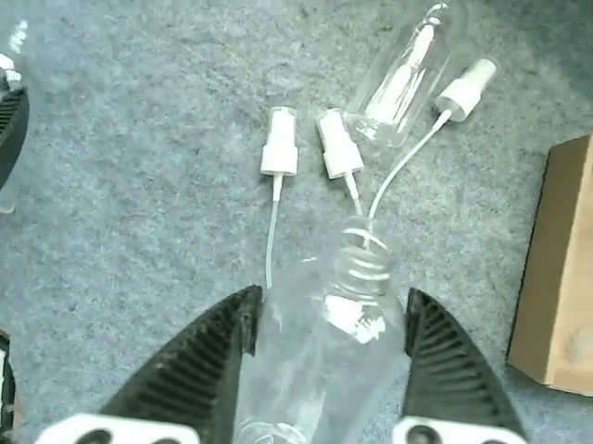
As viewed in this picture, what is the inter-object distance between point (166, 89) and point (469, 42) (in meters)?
0.206

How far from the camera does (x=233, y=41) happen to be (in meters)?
0.277

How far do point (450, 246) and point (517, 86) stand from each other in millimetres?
119

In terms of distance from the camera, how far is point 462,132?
0.933 ft

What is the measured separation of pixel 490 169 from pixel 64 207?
28.2cm

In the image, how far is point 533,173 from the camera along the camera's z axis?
0.940ft

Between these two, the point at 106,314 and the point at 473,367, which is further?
the point at 106,314

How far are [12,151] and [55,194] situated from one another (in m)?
0.082

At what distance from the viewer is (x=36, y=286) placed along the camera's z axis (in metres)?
0.267

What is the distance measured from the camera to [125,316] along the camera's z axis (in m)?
0.270

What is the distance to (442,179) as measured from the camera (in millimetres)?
283

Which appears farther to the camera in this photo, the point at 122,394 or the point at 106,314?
the point at 106,314

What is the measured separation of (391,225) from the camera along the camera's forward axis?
281mm

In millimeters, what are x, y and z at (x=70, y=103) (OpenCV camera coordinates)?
(-152, -77, 270)

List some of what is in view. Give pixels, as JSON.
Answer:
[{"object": "clear open-necked bottle", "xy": [357, 278]}]

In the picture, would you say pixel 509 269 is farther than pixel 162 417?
Yes

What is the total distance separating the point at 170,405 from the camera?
0.081 m

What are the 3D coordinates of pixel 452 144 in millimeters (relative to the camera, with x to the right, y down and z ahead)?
(99, -53, 284)
